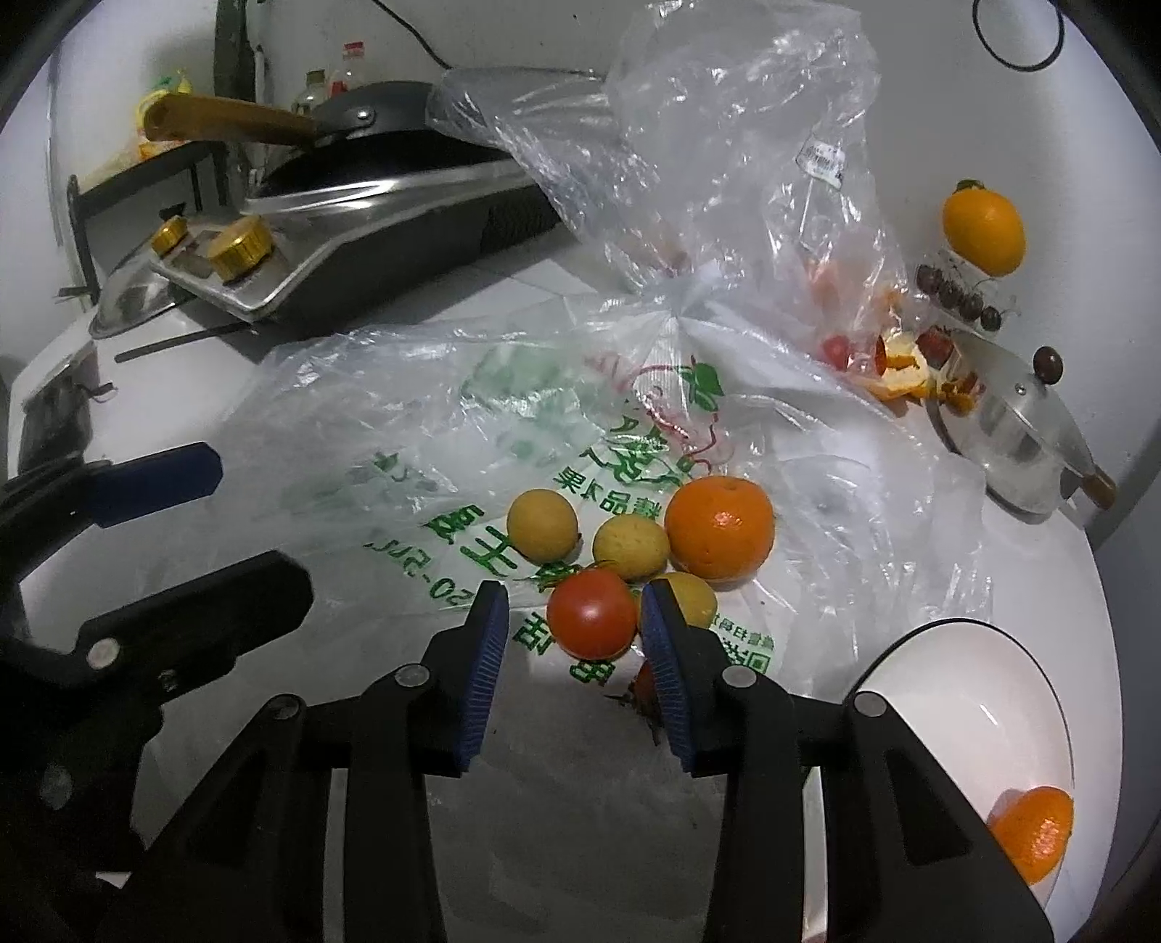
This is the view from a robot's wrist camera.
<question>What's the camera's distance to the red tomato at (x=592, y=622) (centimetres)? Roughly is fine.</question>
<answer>13 cm</answer>
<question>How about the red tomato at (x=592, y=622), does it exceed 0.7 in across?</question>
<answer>yep</answer>
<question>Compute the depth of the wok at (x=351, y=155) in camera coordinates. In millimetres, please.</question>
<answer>274 mm</answer>
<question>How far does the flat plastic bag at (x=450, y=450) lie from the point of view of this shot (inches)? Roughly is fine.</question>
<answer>7 in</answer>
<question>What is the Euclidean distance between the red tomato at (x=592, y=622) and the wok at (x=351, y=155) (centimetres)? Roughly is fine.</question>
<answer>40 cm</answer>
